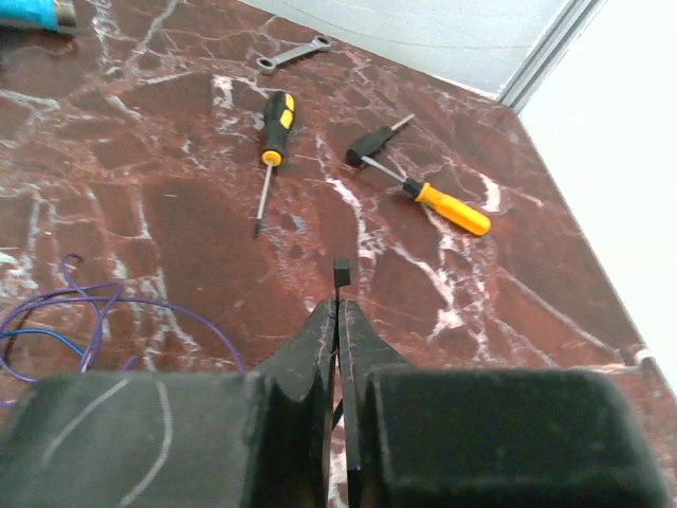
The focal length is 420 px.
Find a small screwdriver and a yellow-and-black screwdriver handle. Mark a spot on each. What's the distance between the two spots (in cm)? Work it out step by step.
Small screwdriver: at (455, 211), depth ≈ 37.0 cm
Yellow-and-black screwdriver handle: at (278, 113), depth ≈ 34.2 cm
Difference in the image plane ≈ 17.2 cm
Depth difference = 37.0 - 34.2 = 2.8 cm
Straight-line distance = √(difference in the image plane² + depth difference²) = √(17.2² + 2.8²) = 17.4 cm
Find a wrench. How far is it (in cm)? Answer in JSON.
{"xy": [321, 42], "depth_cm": 49.4}
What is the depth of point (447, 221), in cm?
37.8
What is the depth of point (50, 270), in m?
0.215
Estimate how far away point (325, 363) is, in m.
0.090
